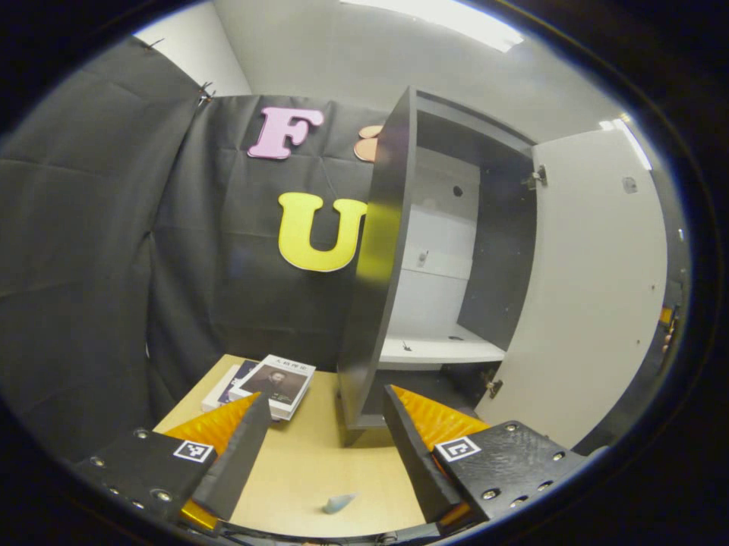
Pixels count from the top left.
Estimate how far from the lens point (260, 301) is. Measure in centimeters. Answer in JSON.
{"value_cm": 85.0}
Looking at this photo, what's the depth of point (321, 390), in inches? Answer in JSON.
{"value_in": 28.9}
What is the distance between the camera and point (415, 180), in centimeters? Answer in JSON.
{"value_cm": 72.3}
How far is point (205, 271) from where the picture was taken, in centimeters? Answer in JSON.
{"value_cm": 79.9}
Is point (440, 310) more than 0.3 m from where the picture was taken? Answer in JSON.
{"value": true}
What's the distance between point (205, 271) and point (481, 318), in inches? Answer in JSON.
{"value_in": 38.9}
